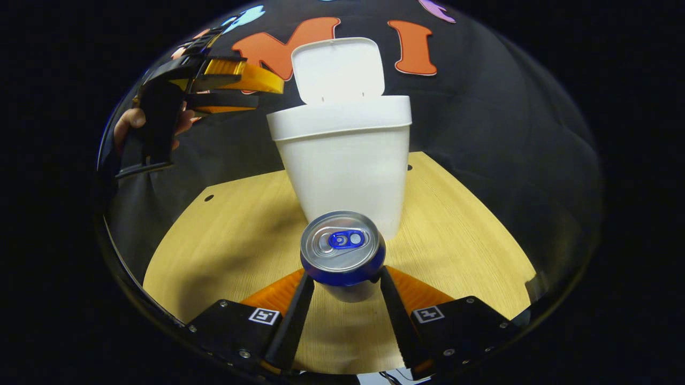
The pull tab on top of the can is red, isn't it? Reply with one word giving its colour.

Blue

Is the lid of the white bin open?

Yes, it is open.

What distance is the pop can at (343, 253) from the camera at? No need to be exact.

10 cm.

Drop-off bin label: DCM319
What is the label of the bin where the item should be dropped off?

The drop-off bin label is DCM319.

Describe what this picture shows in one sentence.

A gripper's two fingers are around a drink can on a wooden surface, in front of a white bin, with colourful letters on a dark backdrop behind it.

